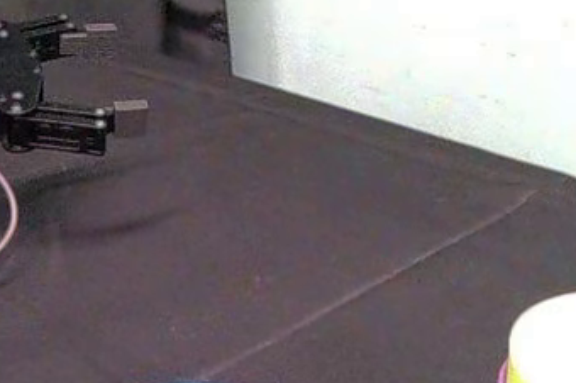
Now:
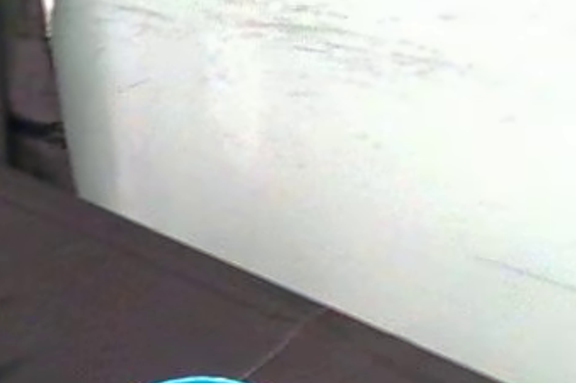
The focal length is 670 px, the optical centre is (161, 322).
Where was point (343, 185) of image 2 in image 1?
[566, 72]
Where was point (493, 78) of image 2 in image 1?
out of view
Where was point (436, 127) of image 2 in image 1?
out of view
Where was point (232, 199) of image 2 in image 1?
[415, 105]
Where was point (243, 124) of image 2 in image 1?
[437, 9]
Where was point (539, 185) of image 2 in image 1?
out of view
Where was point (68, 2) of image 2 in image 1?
out of view
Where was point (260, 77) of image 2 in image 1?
out of view
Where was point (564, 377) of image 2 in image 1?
out of view
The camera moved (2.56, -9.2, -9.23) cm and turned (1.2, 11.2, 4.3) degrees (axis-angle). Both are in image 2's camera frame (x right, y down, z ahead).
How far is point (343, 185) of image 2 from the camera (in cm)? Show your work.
Match in image 1: (566, 72)
Lens distortion: small
Without the rotation = (566, 72) rotated by (-1.2, -11.2, -4.3) degrees = (385, 87)
Disparity in y = 87 - 185 = -98 px
Pixels from centre = 87 - 322 = -235 px
Depth = (focal length × move down - pixels from centre × move ahead) / disparity = (670 × (-9.2) - (-235) × (-9.23)) / (-98) = (-6164 - 2169.05) / (-98) = -8333.05 / (-98) = 85.0 cm
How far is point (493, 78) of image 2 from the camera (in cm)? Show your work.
Match in image 1: out of view, so can't triangulate
Depth by eye ≈ 65.6 cm
